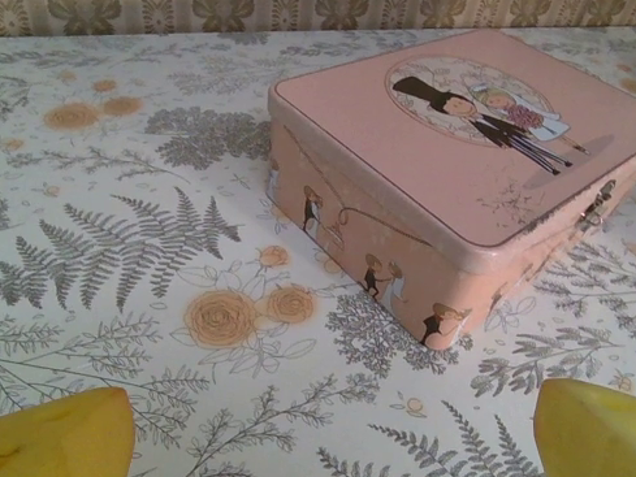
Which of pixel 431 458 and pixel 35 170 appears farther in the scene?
pixel 35 170

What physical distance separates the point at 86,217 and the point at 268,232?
4.73 inches

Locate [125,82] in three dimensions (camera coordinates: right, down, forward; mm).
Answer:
(-177, -143, 462)

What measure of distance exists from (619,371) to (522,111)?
173 mm

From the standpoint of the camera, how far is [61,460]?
0.242ft

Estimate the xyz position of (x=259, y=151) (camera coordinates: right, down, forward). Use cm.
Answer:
(-4.7, -7.1, 41.0)

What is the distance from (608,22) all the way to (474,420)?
0.74 metres

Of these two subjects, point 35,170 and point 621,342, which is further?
point 35,170

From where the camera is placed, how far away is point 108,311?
0.937 ft

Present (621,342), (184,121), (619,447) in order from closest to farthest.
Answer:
(619,447) → (621,342) → (184,121)

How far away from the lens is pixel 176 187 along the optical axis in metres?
0.37

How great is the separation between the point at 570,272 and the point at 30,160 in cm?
39.5

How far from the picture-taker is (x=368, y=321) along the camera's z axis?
30.1 centimetres

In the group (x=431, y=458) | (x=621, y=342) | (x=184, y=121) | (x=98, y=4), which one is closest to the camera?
(x=431, y=458)

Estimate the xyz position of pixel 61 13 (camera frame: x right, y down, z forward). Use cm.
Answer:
(-26.0, -22.8, 50.7)

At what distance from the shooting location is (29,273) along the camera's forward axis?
29.7 centimetres

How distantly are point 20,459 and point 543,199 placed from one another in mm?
258

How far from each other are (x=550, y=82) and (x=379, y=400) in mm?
268

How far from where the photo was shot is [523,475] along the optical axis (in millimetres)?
247

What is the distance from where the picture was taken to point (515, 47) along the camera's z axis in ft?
1.34

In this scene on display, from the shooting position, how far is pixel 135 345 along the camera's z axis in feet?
0.90

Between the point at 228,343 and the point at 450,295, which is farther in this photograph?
the point at 228,343

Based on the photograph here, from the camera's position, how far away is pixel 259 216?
0.35 metres
